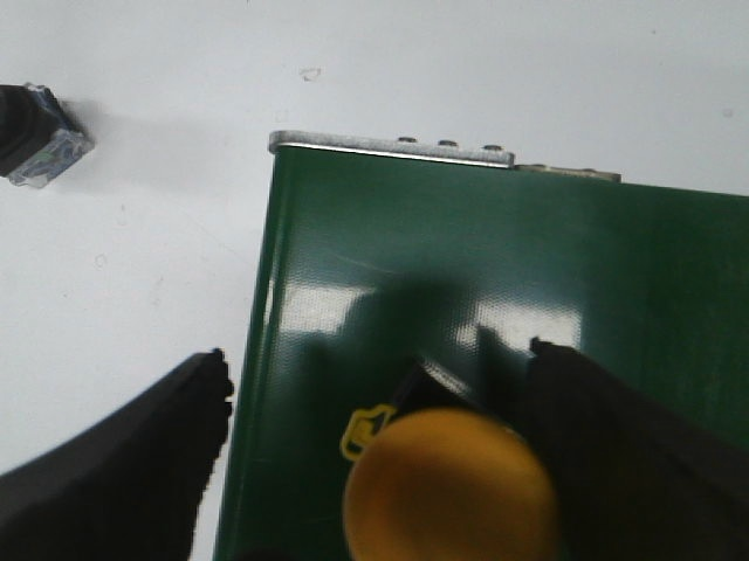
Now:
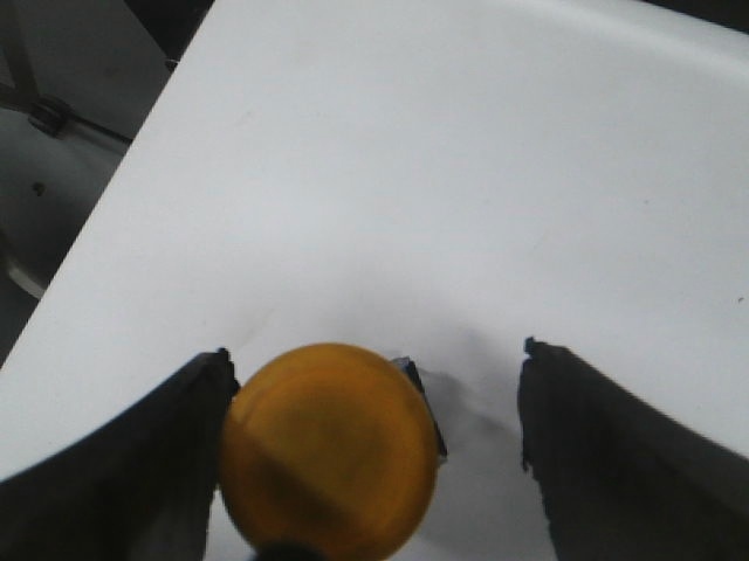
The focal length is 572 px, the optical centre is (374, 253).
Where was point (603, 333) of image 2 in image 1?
[164, 50]
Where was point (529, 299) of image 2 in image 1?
[116, 43]
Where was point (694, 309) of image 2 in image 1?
[217, 20]
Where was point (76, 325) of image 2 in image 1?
out of view
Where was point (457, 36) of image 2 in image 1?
out of view
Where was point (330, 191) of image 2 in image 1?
out of view
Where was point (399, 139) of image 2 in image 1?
out of view
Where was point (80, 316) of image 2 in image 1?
out of view
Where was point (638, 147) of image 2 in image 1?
out of view
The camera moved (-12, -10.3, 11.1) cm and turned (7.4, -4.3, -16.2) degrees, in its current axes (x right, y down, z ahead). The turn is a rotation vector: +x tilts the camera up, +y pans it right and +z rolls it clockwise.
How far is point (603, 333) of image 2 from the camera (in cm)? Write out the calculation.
Same point in image 1: (164, 50)
Lens distortion: small
With the camera's turn undone = (164, 50) rotated by (-7.4, 4.3, 16.2) degrees = (269, 91)
Disparity in x = 269 - 603 = -334 px
Pixels from centre = 269 - 374 = -105 px
Depth = (focal length * move right - pixels from centre * move ahead) / disparity = (572 * (-12) - (-105) * 11.1) / (-334) = (-6864 - (-1165.5)) / (-334) = -5698.5 / (-334) = 17.1 cm
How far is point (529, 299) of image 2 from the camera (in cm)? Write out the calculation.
Same point in image 1: (116, 43)
Lens distortion: small
With the camera's turn undone = (116, 43) rotated by (-7.4, 4.3, 16.2) degrees = (229, 74)
Disparity in x = 229 - 529 = -300 px
Pixels from centre = 229 - 374 = -145 px
Depth = (focal length * move right - pixels from centre * move ahead) / disparity = (572 * (-12) - (-145) * 11.1) / (-300) = (-6864 - (-1609.5)) / (-300) = -5254.5 / (-300) = 17.5 cm
